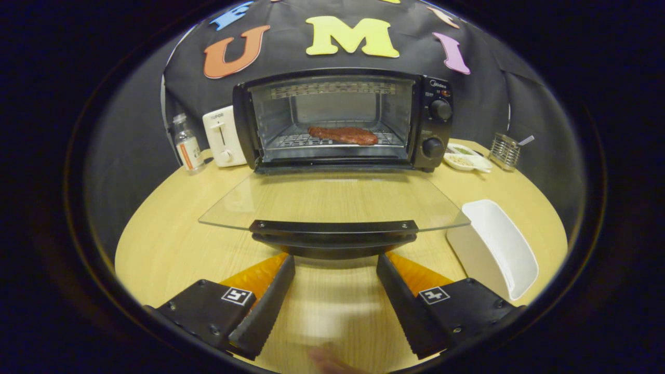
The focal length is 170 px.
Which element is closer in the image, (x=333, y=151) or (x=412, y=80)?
(x=412, y=80)

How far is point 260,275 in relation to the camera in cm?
9.5

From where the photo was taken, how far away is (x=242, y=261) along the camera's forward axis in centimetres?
14.3

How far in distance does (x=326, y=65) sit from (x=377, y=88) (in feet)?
1.150

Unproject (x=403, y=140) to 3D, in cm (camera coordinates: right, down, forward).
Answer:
(11.6, -9.8, 26.4)

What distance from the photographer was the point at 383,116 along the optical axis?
0.391 metres

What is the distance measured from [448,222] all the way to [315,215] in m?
0.179

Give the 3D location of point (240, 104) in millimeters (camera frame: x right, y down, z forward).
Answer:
(-153, -155, 197)

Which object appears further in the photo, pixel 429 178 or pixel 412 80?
pixel 429 178

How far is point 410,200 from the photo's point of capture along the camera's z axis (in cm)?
23.0

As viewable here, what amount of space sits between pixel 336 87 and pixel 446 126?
0.693ft

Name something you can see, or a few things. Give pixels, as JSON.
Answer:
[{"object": "wire rack", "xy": [304, 140]}, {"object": "utensil", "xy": [505, 150]}, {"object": "small clear bottle", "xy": [187, 143]}, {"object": "round wooden table", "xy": [171, 244]}]

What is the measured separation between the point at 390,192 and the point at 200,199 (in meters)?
0.344

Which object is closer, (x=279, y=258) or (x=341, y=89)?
(x=279, y=258)

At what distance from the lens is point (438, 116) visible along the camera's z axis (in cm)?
19.3

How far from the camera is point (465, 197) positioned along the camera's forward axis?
22.4 centimetres

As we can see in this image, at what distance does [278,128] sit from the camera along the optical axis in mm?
330

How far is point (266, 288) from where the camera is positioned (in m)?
0.080
